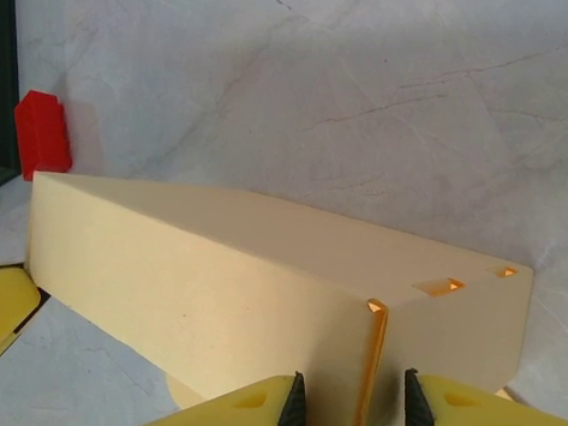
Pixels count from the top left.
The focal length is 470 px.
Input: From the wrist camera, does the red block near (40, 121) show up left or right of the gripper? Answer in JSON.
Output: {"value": "left"}
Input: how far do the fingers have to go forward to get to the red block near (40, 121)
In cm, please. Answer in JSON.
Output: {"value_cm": 28}
